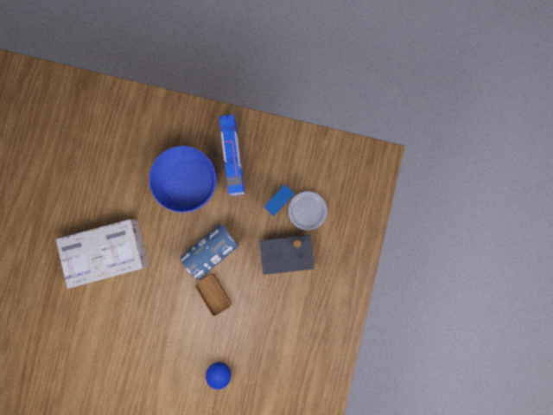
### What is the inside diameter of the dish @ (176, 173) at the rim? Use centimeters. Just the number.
14.2

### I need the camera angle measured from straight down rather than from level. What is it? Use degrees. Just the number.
3

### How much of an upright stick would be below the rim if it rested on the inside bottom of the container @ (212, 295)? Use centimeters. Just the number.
2.0

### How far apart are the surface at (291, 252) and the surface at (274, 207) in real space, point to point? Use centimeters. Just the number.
10.6

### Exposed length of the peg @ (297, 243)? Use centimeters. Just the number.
4.6

